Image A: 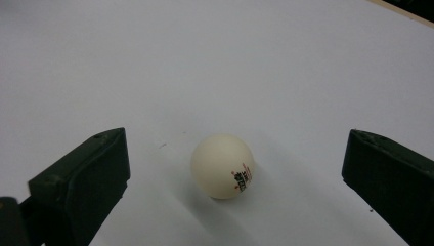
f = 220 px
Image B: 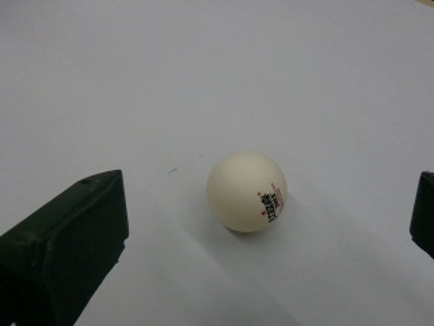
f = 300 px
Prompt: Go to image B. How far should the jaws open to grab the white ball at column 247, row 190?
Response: 36 mm

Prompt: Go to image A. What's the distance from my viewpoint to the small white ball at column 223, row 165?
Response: 121 mm

